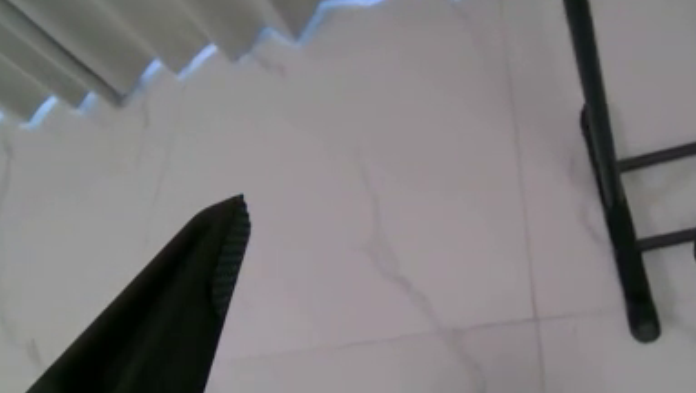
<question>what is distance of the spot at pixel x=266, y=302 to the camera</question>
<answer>107.4 cm.</answer>
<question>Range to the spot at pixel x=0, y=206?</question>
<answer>160.3 cm.</answer>
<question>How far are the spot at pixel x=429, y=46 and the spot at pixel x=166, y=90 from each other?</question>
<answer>70.0 cm.</answer>
